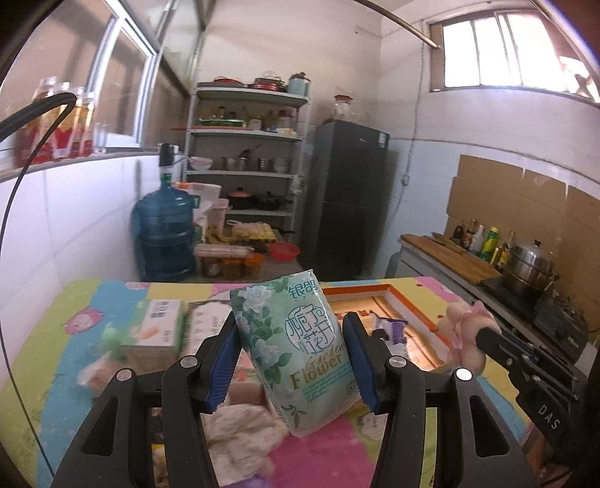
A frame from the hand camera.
the surface at [308, 415] distance from viewpoint = 0.09 m
the surface at [240, 215] observed depth = 2.08 m
Euclidean the surface at [435, 253]–the surface at [255, 317] = 1.20 m
